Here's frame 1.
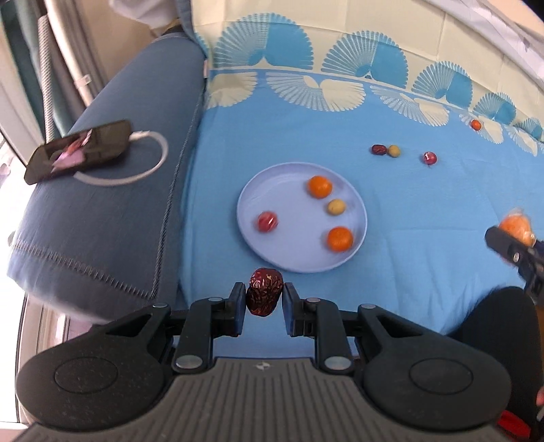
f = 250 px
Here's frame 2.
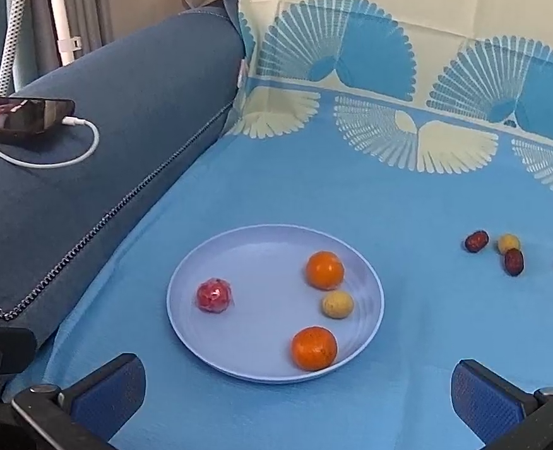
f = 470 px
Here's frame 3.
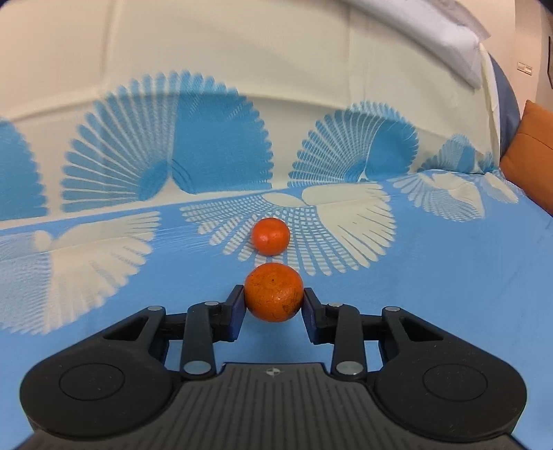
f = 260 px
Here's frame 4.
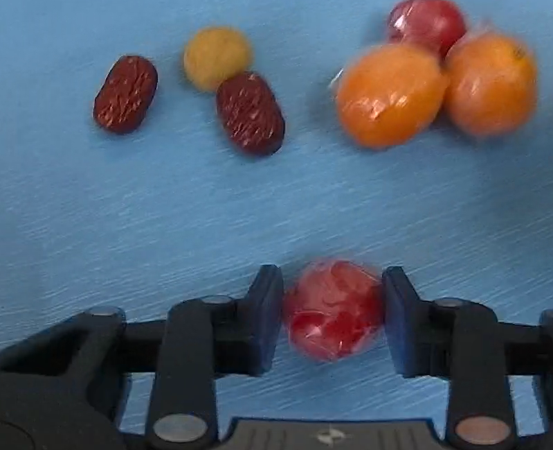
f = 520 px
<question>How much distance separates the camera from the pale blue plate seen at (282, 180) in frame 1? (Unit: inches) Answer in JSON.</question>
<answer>{"value_in": 16.8}</answer>
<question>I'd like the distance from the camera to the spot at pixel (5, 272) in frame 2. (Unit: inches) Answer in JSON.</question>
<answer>{"value_in": 14.1}</answer>
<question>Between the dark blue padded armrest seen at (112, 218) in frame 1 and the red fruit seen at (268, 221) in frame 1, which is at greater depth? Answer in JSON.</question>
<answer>{"value": "red fruit"}</answer>
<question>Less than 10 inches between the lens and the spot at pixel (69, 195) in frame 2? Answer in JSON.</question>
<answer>{"value": false}</answer>
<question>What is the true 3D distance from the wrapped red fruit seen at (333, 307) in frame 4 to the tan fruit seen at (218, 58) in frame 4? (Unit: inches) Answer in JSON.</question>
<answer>{"value_in": 4.1}</answer>
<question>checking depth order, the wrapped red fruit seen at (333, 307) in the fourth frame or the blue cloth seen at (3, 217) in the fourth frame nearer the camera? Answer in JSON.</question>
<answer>{"value": "wrapped red fruit"}</answer>
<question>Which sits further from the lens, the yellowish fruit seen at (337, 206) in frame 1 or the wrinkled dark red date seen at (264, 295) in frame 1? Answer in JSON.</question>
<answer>{"value": "yellowish fruit"}</answer>
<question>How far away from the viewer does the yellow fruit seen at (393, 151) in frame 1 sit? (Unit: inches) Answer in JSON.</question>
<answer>{"value_in": 18.6}</answer>
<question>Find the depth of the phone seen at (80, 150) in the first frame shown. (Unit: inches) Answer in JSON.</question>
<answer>{"value_in": 9.6}</answer>
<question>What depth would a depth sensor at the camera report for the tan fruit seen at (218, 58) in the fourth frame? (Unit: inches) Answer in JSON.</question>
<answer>{"value_in": 7.3}</answer>
